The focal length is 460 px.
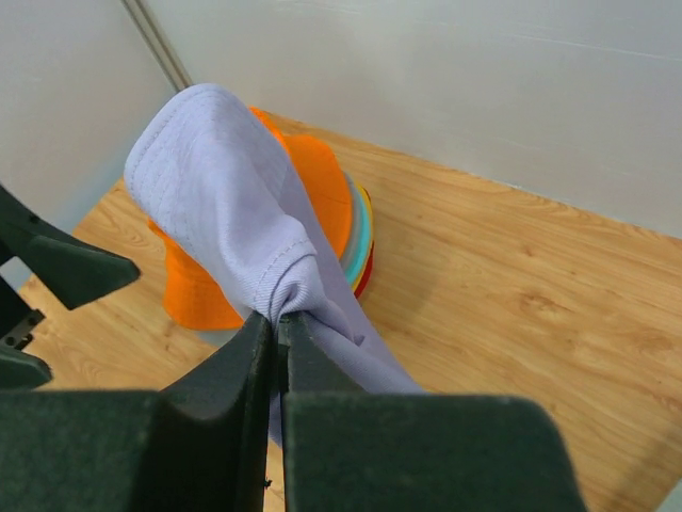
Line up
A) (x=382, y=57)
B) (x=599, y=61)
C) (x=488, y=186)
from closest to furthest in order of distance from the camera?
(x=599, y=61)
(x=382, y=57)
(x=488, y=186)

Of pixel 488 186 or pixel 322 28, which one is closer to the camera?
pixel 322 28

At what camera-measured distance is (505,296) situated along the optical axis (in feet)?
1.933

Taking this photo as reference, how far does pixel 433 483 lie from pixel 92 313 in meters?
0.785

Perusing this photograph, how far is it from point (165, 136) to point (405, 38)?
44.6cm

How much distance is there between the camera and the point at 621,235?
601 mm

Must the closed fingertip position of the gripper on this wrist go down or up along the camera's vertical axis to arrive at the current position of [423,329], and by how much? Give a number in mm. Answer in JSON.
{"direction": "down", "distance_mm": 73}

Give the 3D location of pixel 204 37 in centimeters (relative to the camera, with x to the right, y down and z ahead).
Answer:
(-23.9, -37.9, 77.2)

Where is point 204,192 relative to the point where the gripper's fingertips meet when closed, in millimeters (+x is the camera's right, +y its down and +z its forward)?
(-32, -43, 22)

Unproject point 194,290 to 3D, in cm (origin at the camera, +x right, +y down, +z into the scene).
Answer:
(-13.9, 3.3, 42.3)

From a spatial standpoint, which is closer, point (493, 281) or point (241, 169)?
point (241, 169)

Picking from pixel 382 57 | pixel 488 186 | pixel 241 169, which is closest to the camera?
pixel 241 169

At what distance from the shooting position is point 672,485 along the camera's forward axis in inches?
18.29

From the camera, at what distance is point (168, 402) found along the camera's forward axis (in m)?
0.038

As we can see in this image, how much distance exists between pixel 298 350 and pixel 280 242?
53mm

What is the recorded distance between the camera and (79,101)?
2.499 ft

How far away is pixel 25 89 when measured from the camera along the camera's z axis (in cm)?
68.3

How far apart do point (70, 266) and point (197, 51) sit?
2.186ft

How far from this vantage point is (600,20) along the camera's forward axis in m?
0.429

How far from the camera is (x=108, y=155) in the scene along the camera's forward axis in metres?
0.845

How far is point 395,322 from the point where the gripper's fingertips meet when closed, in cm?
46.4

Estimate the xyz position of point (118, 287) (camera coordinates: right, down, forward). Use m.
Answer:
(-0.142, 0.020, 0.281)

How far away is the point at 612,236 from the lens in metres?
0.603

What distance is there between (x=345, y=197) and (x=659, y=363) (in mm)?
379

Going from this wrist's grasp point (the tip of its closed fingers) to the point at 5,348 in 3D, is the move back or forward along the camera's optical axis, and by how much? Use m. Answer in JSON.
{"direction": "forward", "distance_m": 0.055}

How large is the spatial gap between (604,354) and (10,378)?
0.559 meters

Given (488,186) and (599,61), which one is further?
(488,186)
